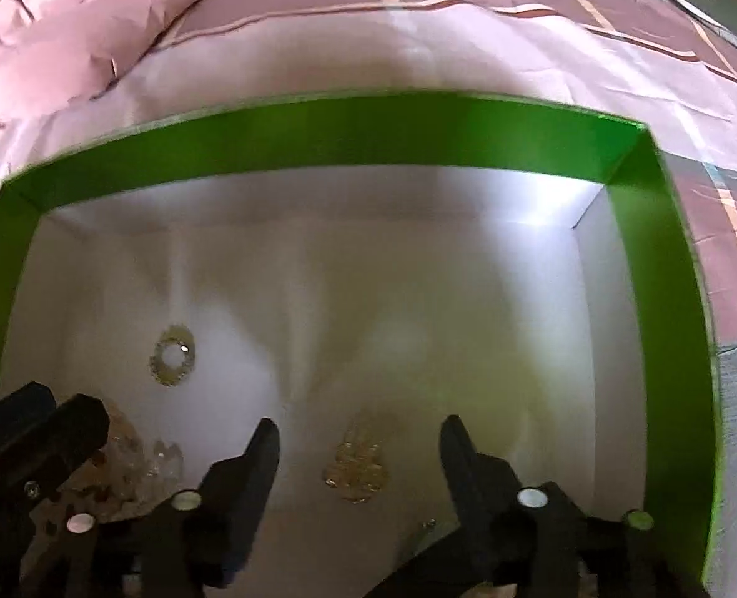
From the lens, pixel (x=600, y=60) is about 21.1 cm away.
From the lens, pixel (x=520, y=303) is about 15.0 cm away.
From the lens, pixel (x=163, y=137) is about 11.5 cm away.
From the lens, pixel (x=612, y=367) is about 12.0 cm away.
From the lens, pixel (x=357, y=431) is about 13.9 cm away.
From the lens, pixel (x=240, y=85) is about 22.0 cm away.
